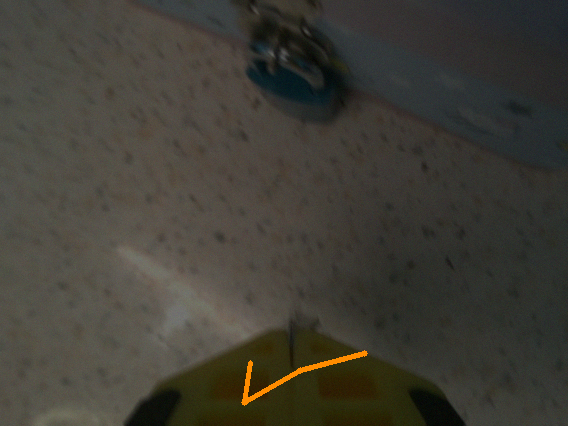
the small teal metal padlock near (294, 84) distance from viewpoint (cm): 9.6
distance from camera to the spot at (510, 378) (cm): 11.7
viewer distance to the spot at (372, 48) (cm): 7.0
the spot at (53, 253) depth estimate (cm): 14.8
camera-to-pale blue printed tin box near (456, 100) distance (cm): 7.9
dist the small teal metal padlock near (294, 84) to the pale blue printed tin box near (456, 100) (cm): 4.0
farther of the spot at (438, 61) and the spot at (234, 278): spot at (234, 278)
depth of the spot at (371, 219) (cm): 12.2
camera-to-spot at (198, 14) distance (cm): 10.6
